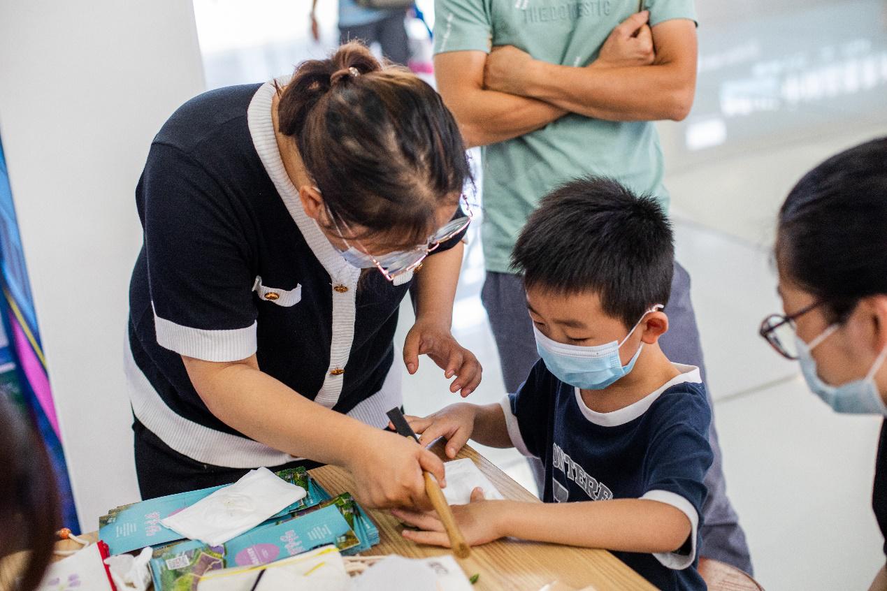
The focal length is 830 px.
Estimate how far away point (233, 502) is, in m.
1.068
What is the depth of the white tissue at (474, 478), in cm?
115.5
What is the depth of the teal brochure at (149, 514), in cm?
108.1
